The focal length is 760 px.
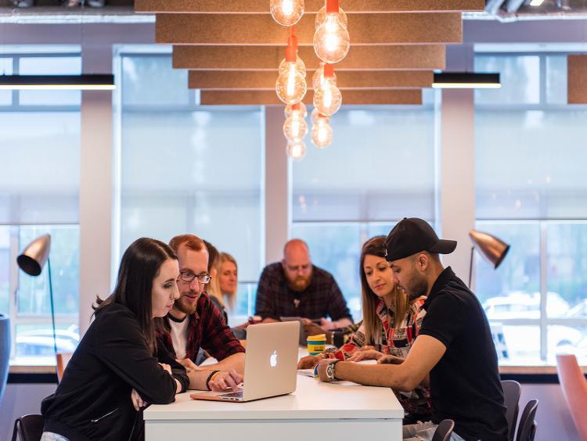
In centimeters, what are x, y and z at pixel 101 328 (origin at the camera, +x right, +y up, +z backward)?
(-63, -36, -251)

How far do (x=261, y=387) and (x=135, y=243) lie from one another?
66 centimetres

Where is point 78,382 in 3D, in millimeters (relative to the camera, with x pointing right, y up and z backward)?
(-709, -536, -2512)

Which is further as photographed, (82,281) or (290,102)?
(82,281)

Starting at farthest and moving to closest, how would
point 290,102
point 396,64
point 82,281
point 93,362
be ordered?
point 82,281 → point 396,64 → point 290,102 → point 93,362

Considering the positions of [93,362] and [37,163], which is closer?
[93,362]

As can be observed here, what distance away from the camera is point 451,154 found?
29.8 ft

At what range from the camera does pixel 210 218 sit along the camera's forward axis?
31.1ft

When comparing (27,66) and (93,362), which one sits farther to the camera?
(27,66)

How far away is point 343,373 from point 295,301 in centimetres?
327

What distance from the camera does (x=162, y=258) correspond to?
2.63 m

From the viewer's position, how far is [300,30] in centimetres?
519

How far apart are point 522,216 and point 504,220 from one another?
23 centimetres

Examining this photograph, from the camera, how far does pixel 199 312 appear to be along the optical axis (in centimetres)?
346

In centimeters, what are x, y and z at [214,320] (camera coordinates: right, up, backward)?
(-36, -47, -352)

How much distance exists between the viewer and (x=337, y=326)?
5.47 metres

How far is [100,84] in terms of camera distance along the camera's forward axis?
6.47 m

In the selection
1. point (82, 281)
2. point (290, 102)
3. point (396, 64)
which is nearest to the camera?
point (290, 102)

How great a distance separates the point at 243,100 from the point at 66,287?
3.76m

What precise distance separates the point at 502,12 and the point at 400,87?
1.92 m

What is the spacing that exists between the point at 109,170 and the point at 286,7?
624 cm

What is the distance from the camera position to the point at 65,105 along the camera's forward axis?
31.5ft

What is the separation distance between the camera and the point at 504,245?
627 cm
